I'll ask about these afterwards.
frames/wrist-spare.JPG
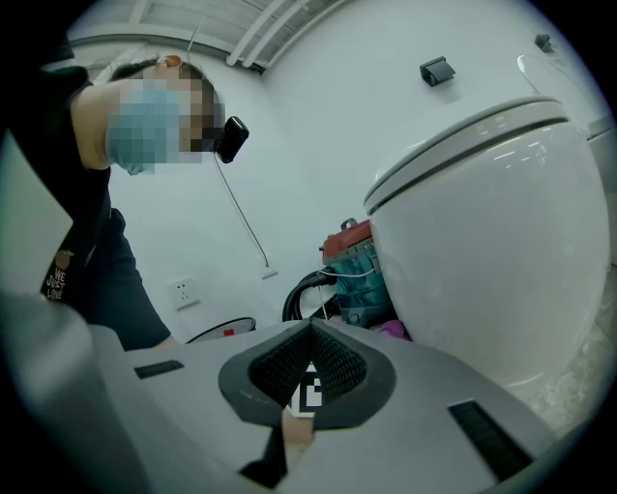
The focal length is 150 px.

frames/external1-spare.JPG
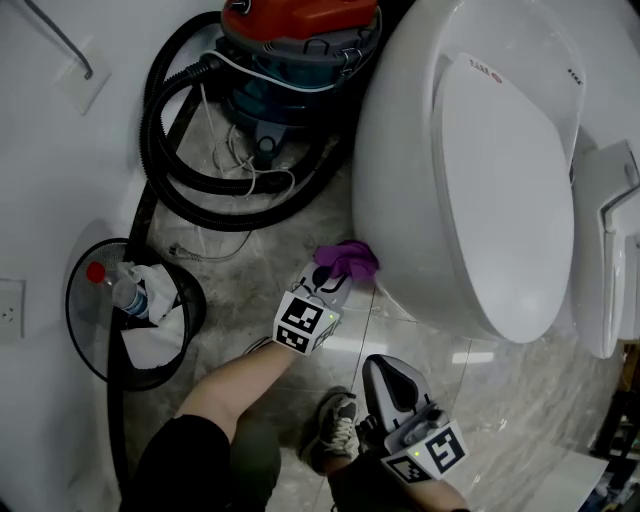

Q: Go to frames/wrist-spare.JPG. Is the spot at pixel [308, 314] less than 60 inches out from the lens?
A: Yep
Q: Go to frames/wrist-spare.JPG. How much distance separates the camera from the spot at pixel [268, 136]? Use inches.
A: About 36.1 inches
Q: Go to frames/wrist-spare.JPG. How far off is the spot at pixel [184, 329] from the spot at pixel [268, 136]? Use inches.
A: About 48.4 inches
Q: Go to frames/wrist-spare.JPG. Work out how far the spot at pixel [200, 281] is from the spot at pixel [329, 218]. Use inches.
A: About 34.5 inches
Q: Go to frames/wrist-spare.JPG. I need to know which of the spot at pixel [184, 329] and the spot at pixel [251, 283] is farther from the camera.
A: The spot at pixel [251, 283]
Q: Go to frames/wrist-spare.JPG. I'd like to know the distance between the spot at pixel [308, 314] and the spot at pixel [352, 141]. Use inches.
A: About 42.4 inches
